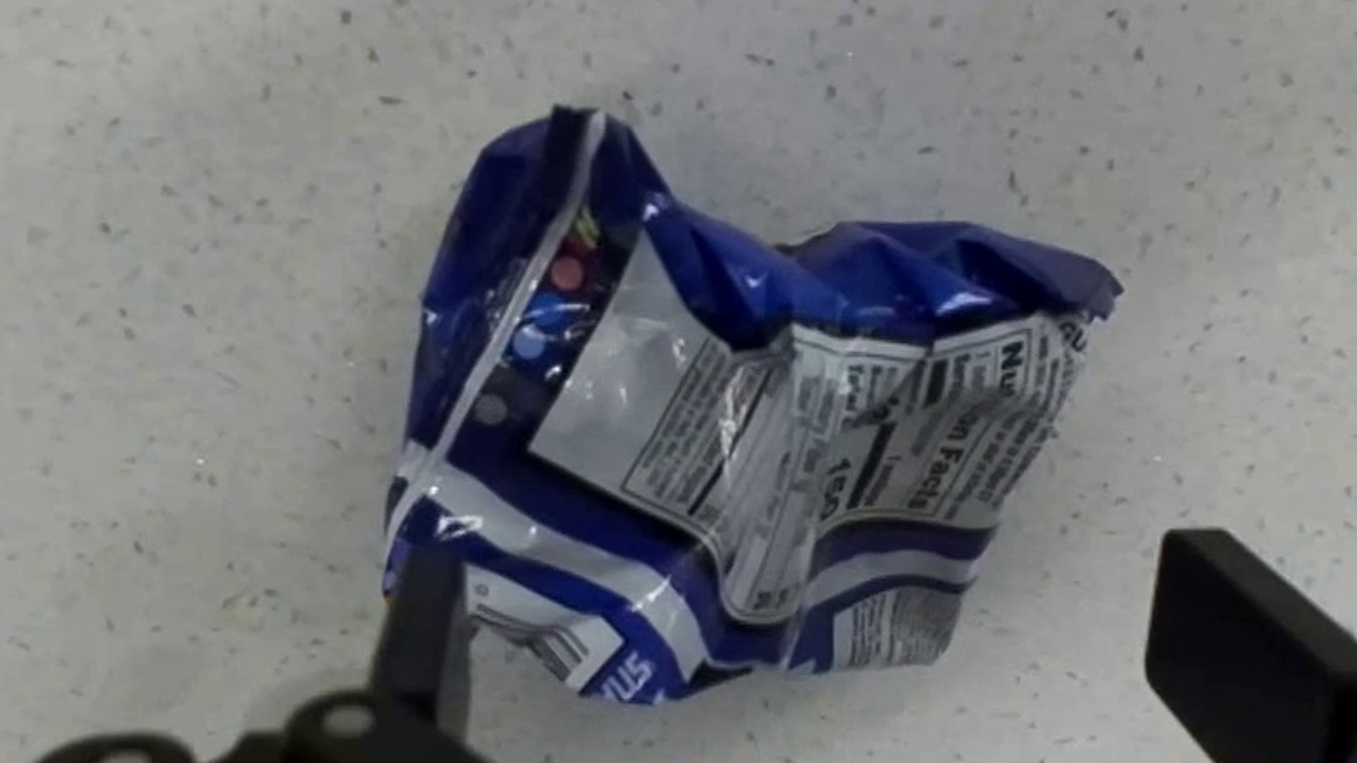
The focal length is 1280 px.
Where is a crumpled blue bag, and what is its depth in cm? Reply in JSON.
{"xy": [752, 443], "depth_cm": 19.8}
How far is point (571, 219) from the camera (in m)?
0.187
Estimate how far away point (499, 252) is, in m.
0.194
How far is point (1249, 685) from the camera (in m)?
0.139
